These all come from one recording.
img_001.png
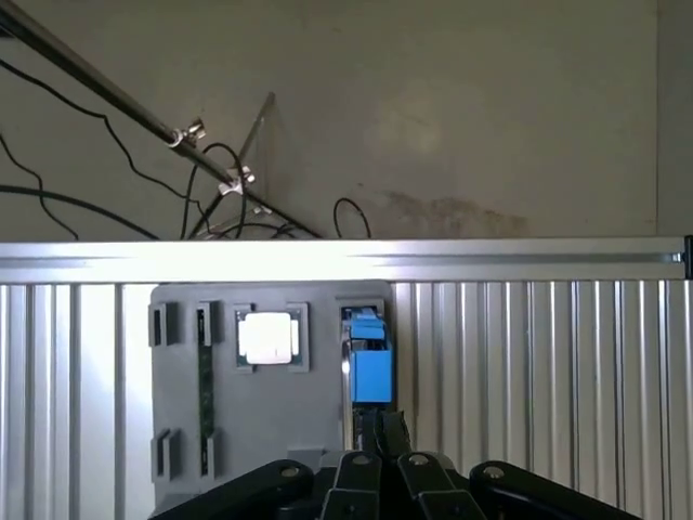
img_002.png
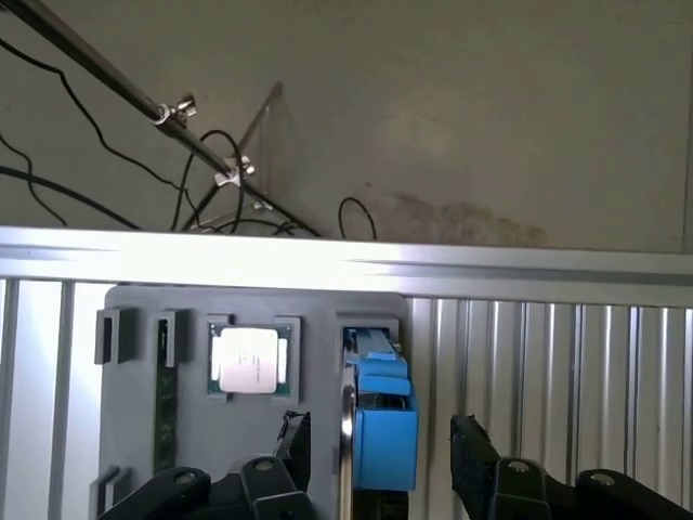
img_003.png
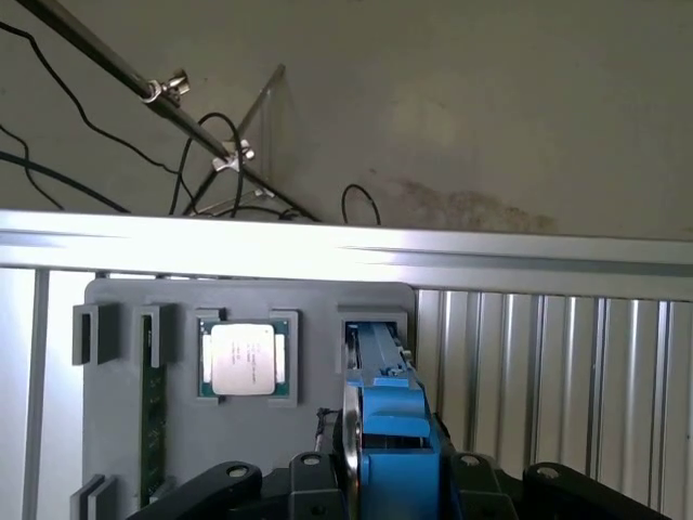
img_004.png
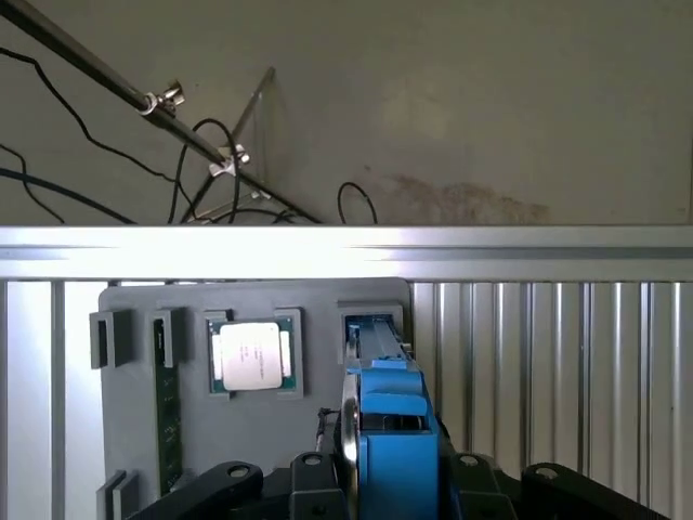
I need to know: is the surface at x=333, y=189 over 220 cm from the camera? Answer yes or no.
No.
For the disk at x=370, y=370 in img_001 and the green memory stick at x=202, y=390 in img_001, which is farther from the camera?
The green memory stick.
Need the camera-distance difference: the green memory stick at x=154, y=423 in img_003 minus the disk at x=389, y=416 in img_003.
15.6 cm.
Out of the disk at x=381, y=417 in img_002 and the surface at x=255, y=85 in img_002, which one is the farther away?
The surface at x=255, y=85 in img_002.
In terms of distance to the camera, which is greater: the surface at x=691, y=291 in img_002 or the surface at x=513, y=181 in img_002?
The surface at x=513, y=181 in img_002.
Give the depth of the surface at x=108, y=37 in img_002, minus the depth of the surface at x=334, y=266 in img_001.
81.3 cm.
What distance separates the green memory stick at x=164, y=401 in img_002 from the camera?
27.5 cm.
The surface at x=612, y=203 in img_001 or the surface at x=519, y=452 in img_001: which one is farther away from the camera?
The surface at x=612, y=203 in img_001.
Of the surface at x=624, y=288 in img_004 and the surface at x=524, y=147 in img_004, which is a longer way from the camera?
The surface at x=524, y=147 in img_004.
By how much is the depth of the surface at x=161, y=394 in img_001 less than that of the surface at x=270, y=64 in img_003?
76.6 cm.
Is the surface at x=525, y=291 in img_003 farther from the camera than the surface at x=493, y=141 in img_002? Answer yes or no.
No.
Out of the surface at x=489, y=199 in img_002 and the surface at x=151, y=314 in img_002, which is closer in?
The surface at x=151, y=314 in img_002.
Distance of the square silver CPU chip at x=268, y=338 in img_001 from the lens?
35.1 cm.
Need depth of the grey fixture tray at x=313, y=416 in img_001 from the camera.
36.4 cm.
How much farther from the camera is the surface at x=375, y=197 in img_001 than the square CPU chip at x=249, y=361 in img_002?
95.1 cm.
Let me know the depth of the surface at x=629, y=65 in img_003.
112.7 cm.
